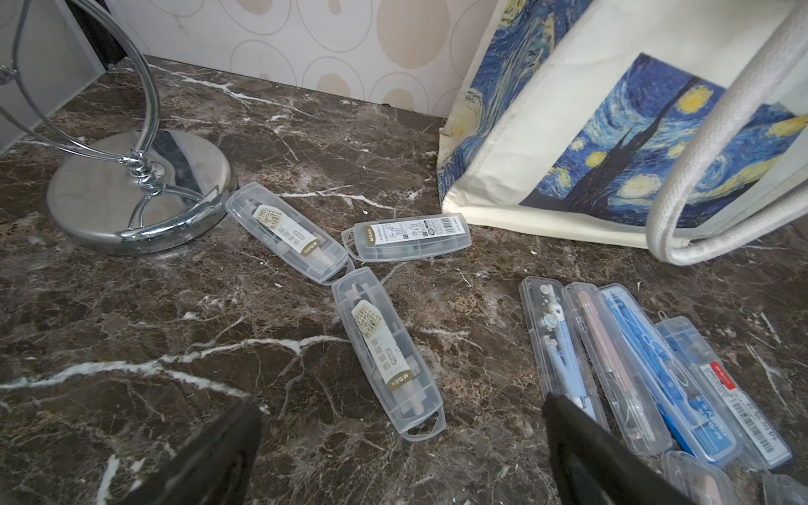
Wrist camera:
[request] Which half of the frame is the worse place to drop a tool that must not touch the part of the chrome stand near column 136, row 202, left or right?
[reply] left
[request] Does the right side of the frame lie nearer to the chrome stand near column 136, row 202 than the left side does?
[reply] no
